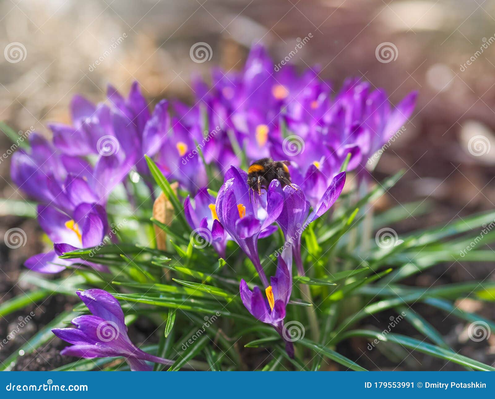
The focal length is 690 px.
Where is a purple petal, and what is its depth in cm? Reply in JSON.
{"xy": [156, 129], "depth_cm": 38.8}
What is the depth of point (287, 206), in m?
0.327
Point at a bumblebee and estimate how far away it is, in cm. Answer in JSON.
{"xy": [267, 174], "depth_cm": 34.6}
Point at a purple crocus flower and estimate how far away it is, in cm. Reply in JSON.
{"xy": [247, 214], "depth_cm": 33.7}
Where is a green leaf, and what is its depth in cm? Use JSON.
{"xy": [331, 355], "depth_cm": 36.3}
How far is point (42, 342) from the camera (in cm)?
40.9
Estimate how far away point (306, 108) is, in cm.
41.7
